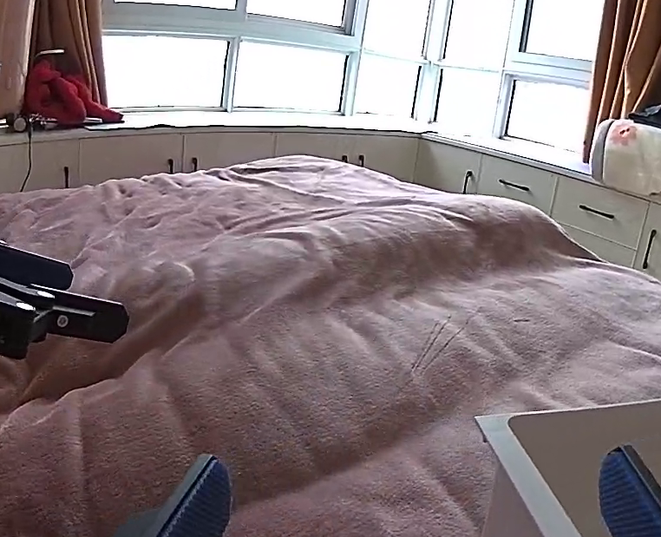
- Could you estimate how far the spot at pixel (483,278) is from the camera?
- 64.1 centimetres
- Looking at this photo, what's the depth of the spot at pixel (660,346)?
- 50.8 centimetres
- Tell me how far into the scene the spot at pixel (600,235) sits, measured from the camera.
- 160.4 centimetres
- how about the spot at pixel (462,149), is it farther than 400 centimetres from the camera
- nope
- What depth would a depth sensor at the camera report for the spot at pixel (376,269)?
- 58.7 centimetres
- Depth reading at the spot at pixel (611,83)?
- 190.5 centimetres
- Please verify whether the lens is less than 30 centimetres from the spot at pixel (557,278).
- nope
- Distance between the spot at pixel (660,346) and the spot at pixel (376,269) please
- 33.4 centimetres
